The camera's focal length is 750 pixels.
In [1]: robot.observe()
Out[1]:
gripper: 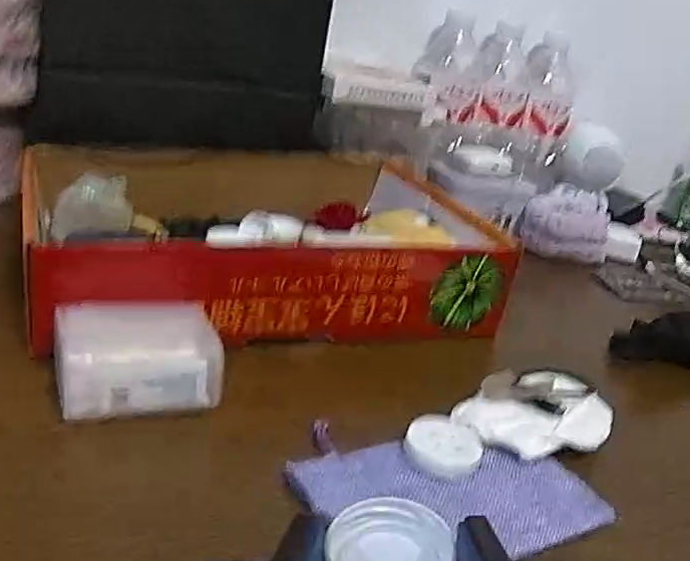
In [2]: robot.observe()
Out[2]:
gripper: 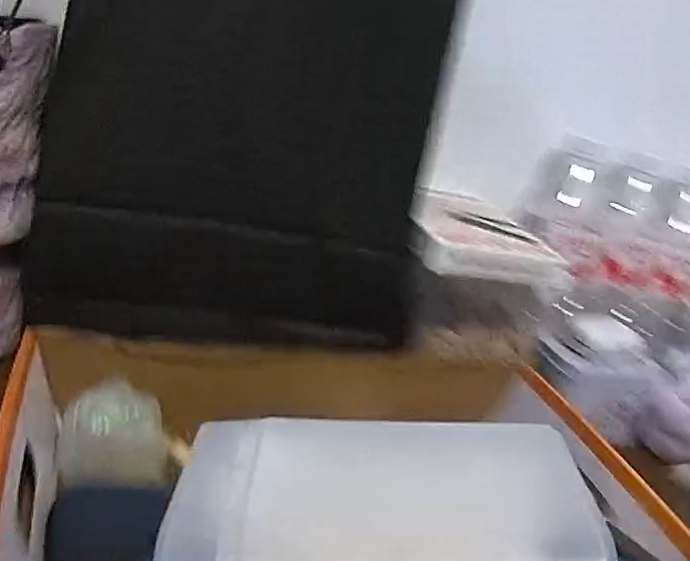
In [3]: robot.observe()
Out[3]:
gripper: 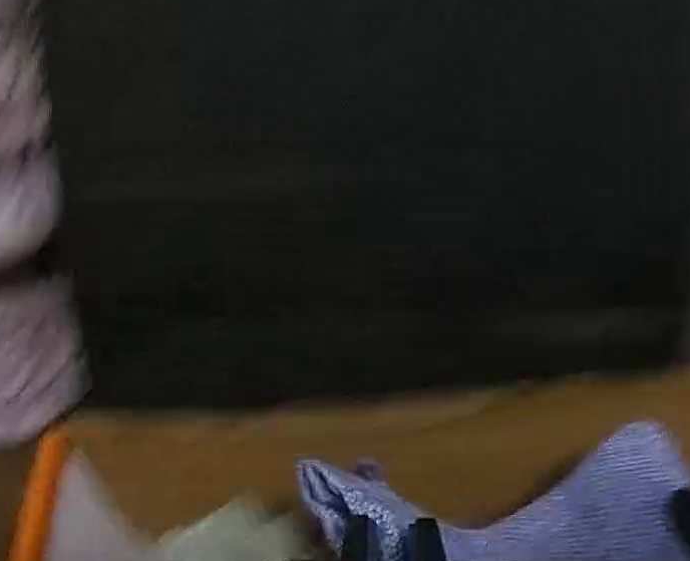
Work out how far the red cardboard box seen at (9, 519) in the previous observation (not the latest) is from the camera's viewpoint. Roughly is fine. roughly 28 cm
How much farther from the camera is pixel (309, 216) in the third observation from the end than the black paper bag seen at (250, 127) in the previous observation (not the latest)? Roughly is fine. 19 cm
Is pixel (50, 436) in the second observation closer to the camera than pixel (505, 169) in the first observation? yep
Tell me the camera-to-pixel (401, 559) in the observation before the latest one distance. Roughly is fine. roughly 11 cm
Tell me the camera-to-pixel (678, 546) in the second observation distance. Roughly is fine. roughly 32 cm
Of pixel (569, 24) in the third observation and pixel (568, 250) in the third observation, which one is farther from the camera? pixel (568, 250) in the third observation
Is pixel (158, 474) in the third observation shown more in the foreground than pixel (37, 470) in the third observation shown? nope
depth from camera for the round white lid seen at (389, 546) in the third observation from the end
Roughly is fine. roughly 14 cm
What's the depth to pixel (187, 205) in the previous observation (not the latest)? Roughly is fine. roughly 47 cm
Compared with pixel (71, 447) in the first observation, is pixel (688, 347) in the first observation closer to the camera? nope
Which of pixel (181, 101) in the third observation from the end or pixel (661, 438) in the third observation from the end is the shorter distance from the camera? pixel (661, 438) in the third observation from the end
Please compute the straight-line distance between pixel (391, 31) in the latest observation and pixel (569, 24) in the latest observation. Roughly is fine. roughly 6 cm
